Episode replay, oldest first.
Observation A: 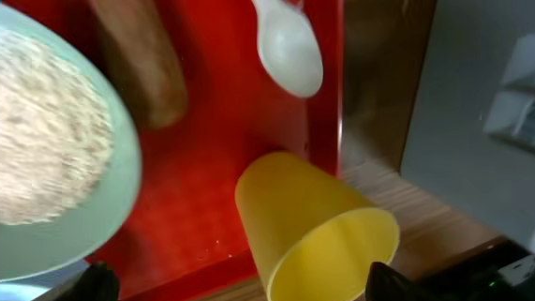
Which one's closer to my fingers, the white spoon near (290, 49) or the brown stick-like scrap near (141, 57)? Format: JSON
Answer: {"estimate": "brown stick-like scrap"}
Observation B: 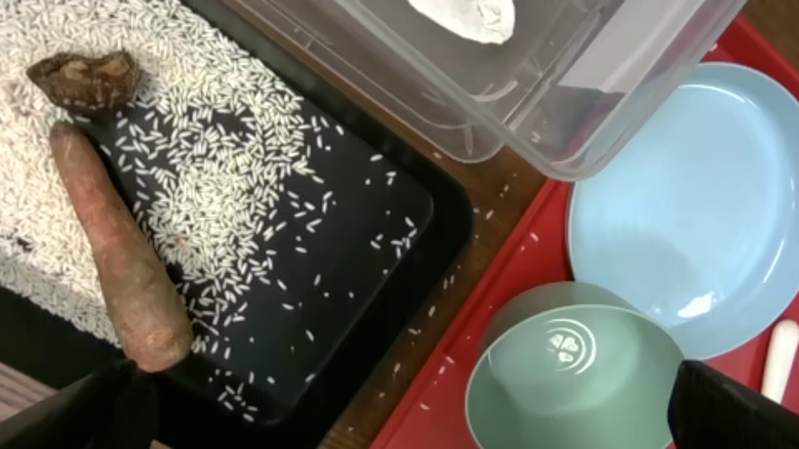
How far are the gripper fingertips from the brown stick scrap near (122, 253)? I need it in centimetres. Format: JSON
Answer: {"estimate_cm": 21}
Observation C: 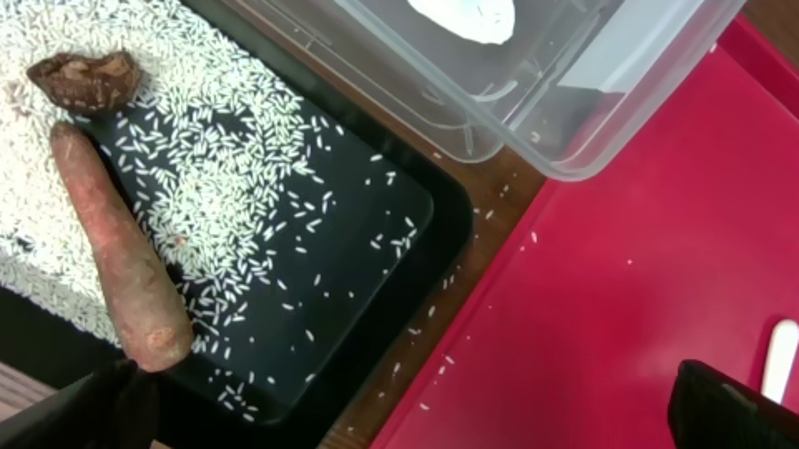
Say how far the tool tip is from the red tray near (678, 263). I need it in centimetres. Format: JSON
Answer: {"estimate_cm": 31}
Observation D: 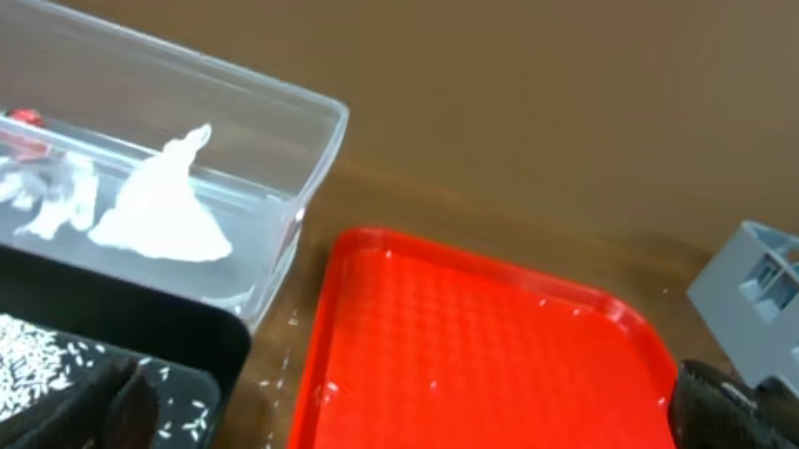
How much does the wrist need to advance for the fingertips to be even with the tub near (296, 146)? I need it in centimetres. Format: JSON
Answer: {"estimate_cm": 36}
